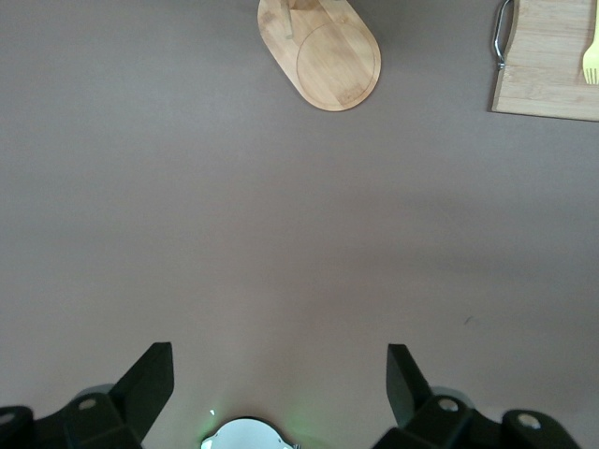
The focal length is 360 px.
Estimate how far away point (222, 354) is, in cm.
68.6
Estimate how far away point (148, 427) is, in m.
0.127
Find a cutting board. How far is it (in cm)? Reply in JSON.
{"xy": [319, 39], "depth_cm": 54.4}
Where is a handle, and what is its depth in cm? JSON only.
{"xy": [502, 56], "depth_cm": 54.0}
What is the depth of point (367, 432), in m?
0.714
